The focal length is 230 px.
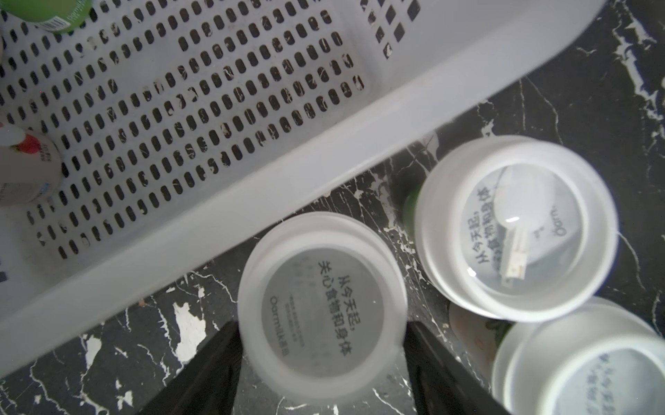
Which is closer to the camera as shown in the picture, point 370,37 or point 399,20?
point 399,20

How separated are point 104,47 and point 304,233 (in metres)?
0.197

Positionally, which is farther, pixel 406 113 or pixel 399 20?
pixel 399 20

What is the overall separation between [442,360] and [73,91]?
258 millimetres

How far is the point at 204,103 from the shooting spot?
0.524 ft

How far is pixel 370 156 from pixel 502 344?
105 mm

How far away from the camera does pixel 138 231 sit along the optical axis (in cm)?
16.2

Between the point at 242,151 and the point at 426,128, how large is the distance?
130 millimetres

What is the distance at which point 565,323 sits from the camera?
0.093 metres

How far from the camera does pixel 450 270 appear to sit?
0.092m

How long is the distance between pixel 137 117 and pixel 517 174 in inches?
8.79

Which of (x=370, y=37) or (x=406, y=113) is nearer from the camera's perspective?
(x=406, y=113)

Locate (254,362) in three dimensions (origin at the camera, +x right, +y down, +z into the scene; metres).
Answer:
(-0.027, 0.057, 0.089)

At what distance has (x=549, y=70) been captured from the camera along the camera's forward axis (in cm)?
16.1

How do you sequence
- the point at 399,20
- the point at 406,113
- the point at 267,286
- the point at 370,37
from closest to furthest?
the point at 406,113, the point at 267,286, the point at 399,20, the point at 370,37

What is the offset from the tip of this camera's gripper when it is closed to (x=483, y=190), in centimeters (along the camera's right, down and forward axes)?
(6.5, -5.5, 0.0)

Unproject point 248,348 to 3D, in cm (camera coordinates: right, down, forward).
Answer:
(-2.9, 5.2, 8.9)

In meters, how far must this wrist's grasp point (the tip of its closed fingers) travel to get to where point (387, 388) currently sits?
0.113

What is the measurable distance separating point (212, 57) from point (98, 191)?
0.119m

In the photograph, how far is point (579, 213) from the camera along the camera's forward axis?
0.094 meters

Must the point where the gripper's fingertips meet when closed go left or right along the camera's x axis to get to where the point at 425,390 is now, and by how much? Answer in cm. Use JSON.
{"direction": "right", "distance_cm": 3.4}

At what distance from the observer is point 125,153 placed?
162 mm

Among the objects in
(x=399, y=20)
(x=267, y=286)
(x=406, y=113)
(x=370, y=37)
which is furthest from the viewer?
(x=370, y=37)

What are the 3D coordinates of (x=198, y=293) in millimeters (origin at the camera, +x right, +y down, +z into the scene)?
(-91, 62, 168)

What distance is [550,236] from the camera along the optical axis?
97 mm

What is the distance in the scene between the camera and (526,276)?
0.095 metres

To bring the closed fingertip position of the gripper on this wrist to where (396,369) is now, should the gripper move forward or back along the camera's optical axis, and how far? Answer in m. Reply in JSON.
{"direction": "forward", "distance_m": 0.072}
